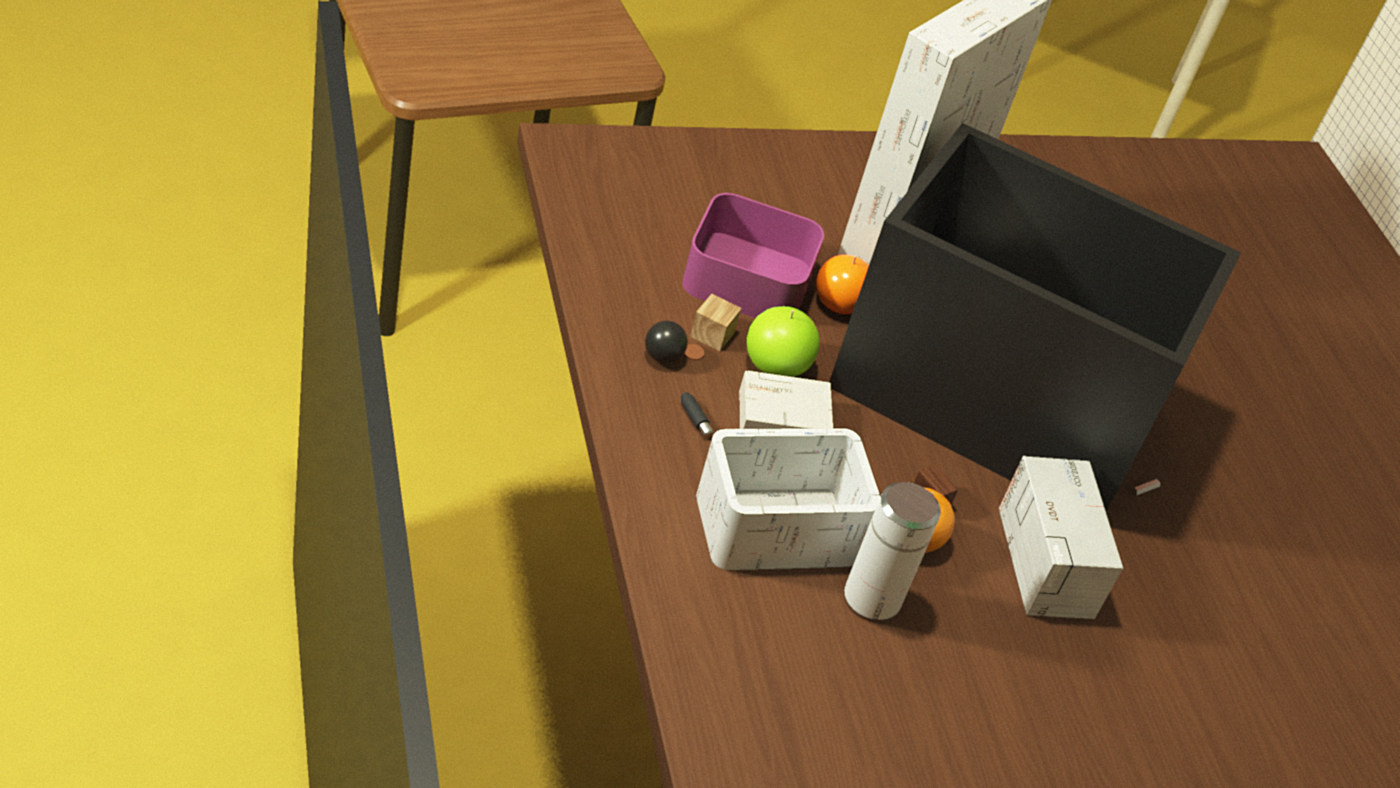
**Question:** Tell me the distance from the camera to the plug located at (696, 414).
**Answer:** 1.70 m

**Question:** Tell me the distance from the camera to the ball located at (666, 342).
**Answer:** 1.73 m

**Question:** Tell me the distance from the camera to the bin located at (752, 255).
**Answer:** 1.90 m

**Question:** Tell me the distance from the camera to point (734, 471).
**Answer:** 1.64 m

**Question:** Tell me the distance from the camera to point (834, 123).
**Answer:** 3.49 m

